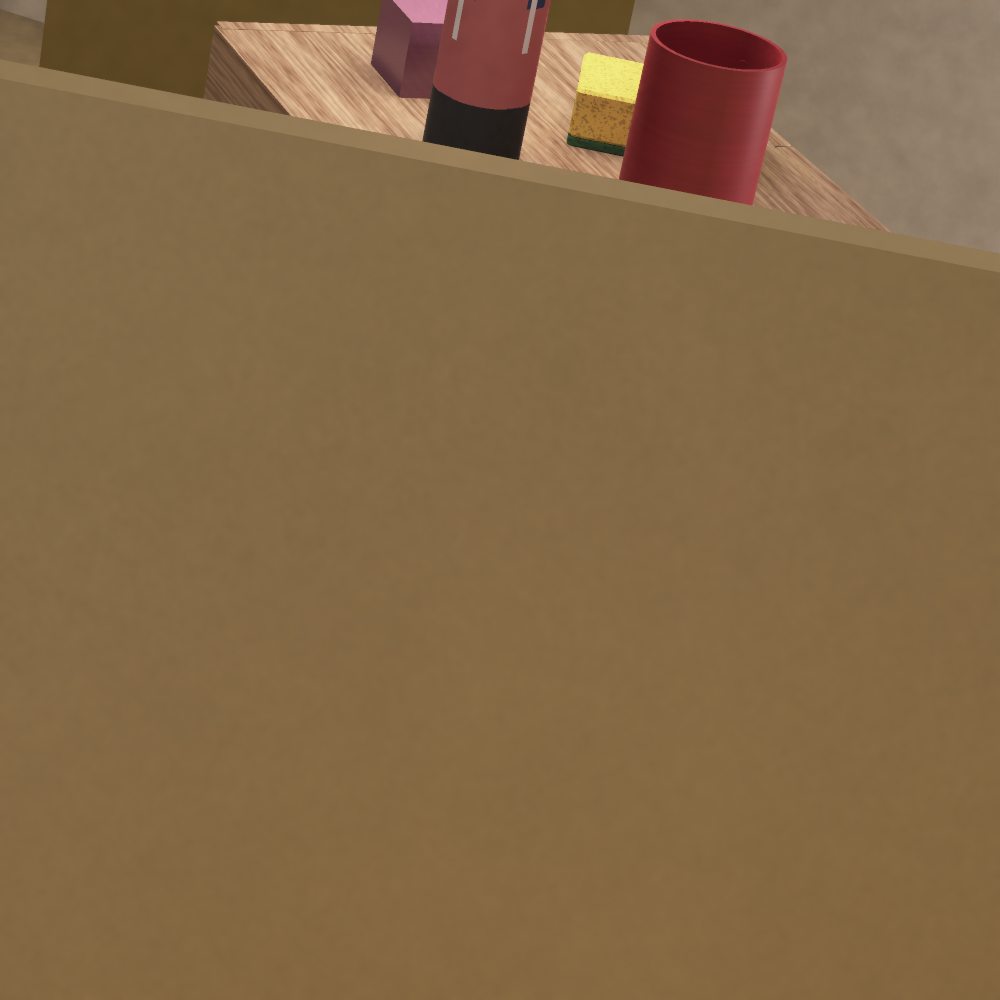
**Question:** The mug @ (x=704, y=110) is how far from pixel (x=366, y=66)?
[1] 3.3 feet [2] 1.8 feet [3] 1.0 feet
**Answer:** 3

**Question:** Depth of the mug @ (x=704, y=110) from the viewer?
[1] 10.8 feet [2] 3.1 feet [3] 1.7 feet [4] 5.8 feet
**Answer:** 4

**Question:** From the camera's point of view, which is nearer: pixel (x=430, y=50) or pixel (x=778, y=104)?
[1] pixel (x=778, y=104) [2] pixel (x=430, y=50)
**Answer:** 2

